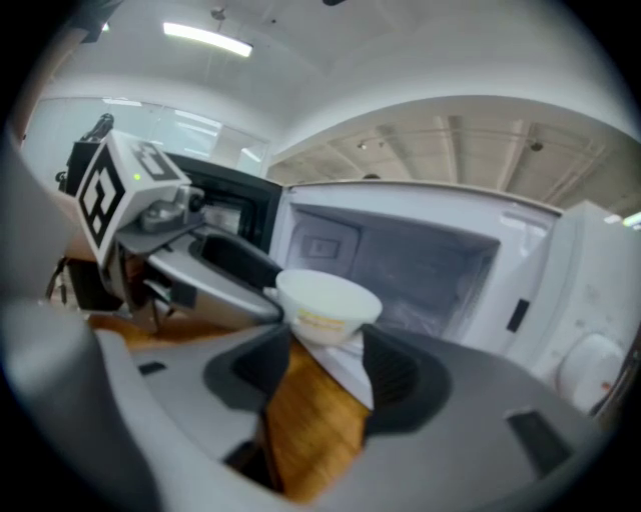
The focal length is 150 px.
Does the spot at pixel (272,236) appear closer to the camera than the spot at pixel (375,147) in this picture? Yes
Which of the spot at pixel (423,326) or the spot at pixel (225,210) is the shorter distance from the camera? From the camera's viewpoint, the closer of the spot at pixel (423,326) and the spot at pixel (225,210) is the spot at pixel (225,210).
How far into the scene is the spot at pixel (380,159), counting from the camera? From where the picture was taken, the spot at pixel (380,159) is about 3.56 m away.
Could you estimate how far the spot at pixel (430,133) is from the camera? Measured from the camera, the spot at pixel (430,133) is 2.06 m away.
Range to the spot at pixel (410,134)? The camera is separated from the spot at pixel (410,134) by 2.33 m.
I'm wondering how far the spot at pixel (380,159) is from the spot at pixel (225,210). As the crow flies, the spot at pixel (225,210) to the spot at pixel (380,159) is 4.51 m.
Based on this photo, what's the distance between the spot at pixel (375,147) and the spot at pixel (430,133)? The estimated distance from the spot at pixel (430,133) to the spot at pixel (375,147) is 1.31 m.
